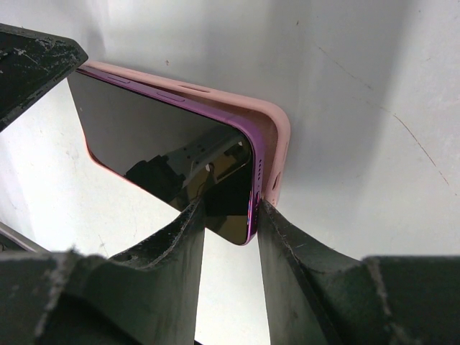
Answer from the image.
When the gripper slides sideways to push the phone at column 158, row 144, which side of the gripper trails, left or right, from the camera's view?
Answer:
right
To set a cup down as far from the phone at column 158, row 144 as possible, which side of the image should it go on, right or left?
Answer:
right
